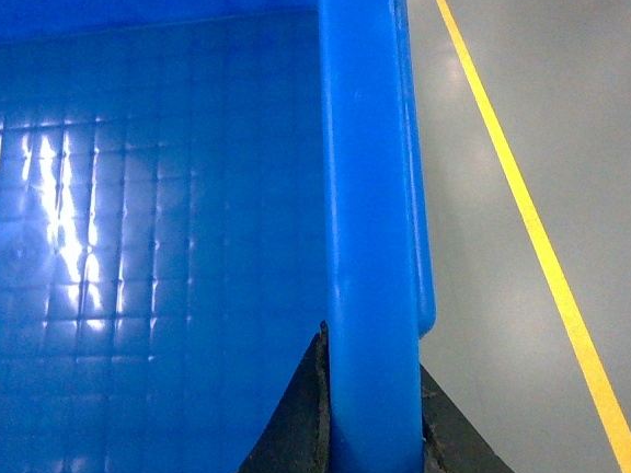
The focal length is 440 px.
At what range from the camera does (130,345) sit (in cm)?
24.2

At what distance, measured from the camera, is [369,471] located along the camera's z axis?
68mm

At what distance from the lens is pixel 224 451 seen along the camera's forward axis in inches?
8.78

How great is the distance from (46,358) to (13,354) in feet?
0.07

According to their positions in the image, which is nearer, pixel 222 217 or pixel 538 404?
pixel 222 217

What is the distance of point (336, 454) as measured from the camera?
0.07m

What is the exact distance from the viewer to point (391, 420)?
70 mm

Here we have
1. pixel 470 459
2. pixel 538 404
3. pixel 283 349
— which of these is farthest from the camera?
pixel 538 404

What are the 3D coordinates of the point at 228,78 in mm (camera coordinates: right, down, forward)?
(-54, -98, 271)

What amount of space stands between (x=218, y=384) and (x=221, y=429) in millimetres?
22

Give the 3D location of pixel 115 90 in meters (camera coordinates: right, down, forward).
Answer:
(-0.128, -0.093, 0.280)

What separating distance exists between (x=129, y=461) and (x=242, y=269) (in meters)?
0.12

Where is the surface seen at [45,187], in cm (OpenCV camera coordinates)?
(-16.8, -3.0, 27.2)

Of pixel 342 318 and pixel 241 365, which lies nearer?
pixel 342 318

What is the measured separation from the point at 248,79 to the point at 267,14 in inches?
1.72

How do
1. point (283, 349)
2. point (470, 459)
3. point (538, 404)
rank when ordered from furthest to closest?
point (538, 404)
point (283, 349)
point (470, 459)

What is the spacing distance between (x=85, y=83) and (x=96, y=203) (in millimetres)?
82

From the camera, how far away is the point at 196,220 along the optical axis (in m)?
0.26

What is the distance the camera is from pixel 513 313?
1.20 metres

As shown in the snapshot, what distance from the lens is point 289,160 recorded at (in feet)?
0.84

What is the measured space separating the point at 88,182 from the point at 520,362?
3.860 feet

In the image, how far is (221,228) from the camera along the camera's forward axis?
0.25 m

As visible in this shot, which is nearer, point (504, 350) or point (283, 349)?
point (283, 349)
